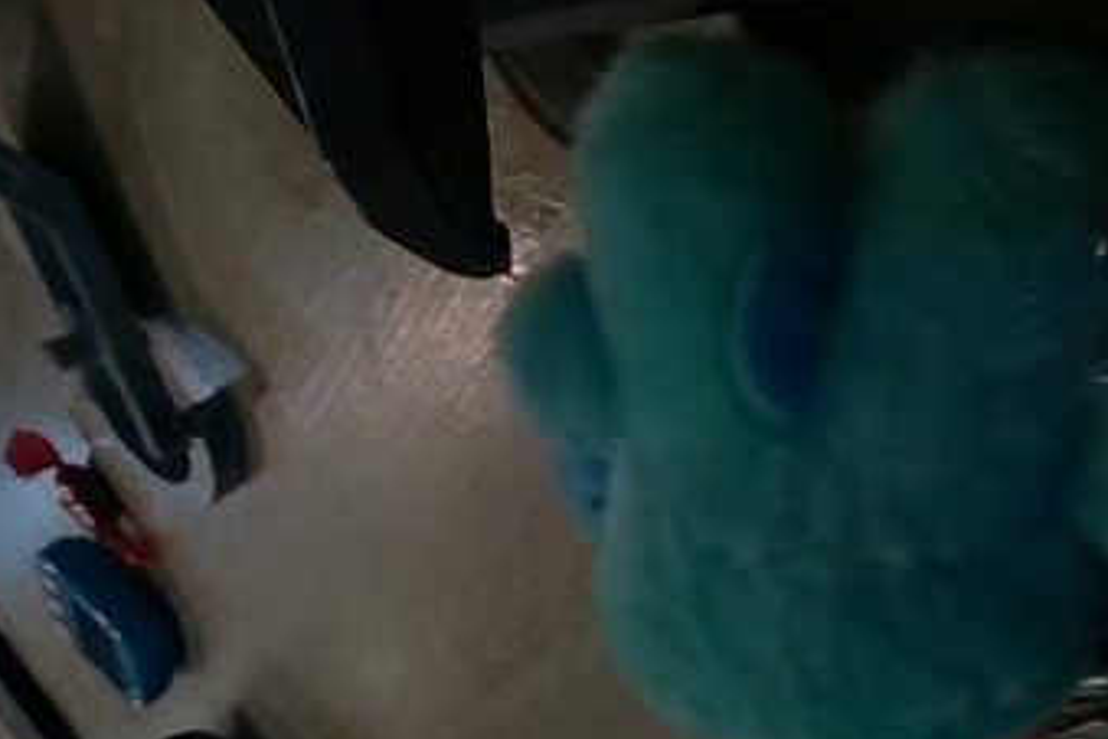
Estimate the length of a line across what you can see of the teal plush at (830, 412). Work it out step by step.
Real size ~ 6.4 cm
Opposite edges: (531, 415), (1087, 411)
Size in pixels = sqrt((1087 - 531)**2 + (415 - 411)**2) = 556 px
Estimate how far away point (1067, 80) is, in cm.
12.3
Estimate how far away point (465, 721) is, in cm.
33.6
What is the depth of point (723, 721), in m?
0.150
